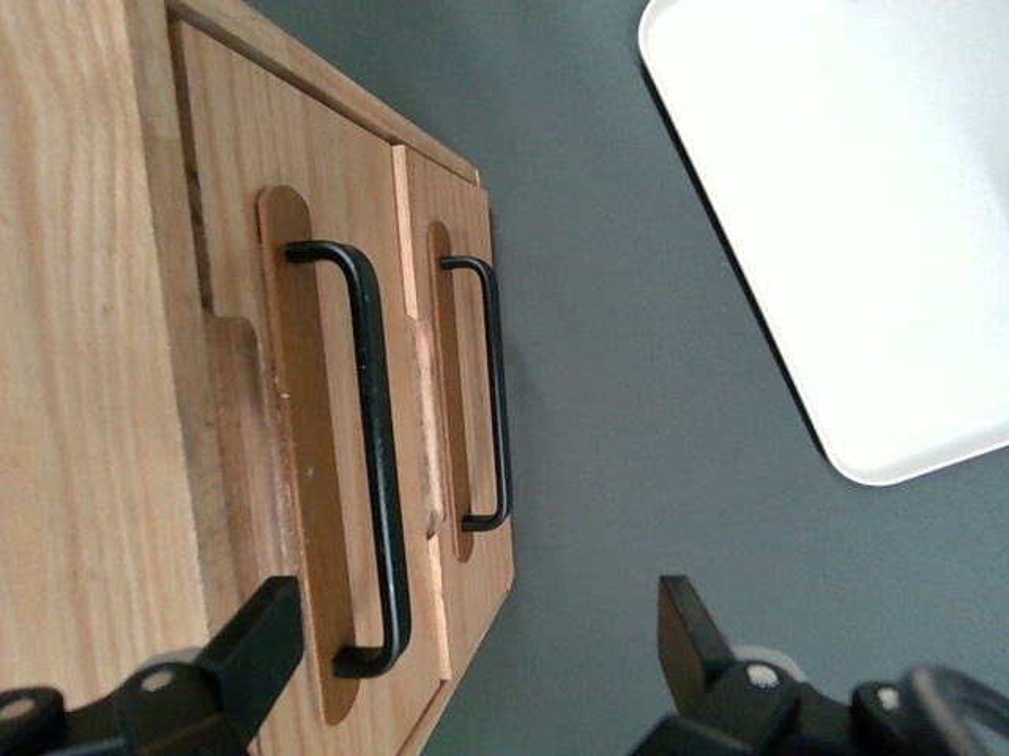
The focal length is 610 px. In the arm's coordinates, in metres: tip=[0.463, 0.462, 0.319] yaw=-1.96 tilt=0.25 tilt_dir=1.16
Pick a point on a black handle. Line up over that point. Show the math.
Black handle: pixel (355, 662)
Where the gripper would land: (609, 392)
Gap right in the image ≈ -0.069 m
Gap up in the image ≈ -0.064 m
Image right, in the arm's axes = (cos(yaw), sin(yaw)) = (cos(-1.96), sin(-1.96)) = (-0.379, -0.925)
Image up, in the arm's axes = (-sin(yaw), cos(yaw)) = (0.925, -0.379)
Move = gap right · image right + gap up · image up = -0.069 · (-0.379, -0.925) + (-0.064) · (0.925, -0.379) = (-0.033, 0.088) m
New position = tip + move = (0.463, 0.462) + (-0.033, 0.088) = (0.430, 0.550) m
Distance to move = √((-0.033)² + 0.088²) = 0.094 m
Lined up to begin with (within 0.02 m)? 0.094 ≥ 0.02, so no
